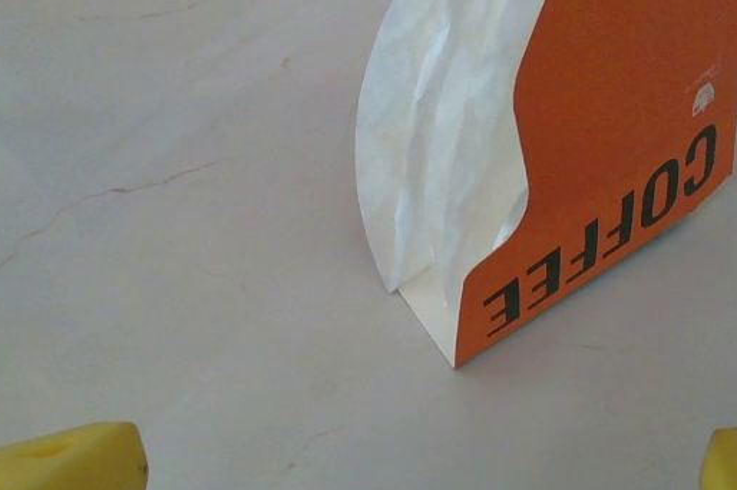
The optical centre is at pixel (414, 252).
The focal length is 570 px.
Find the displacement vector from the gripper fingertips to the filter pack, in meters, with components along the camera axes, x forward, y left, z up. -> (0.056, -0.053, 0.068)
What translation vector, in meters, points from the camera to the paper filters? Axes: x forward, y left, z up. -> (0.149, -0.007, 0.042)
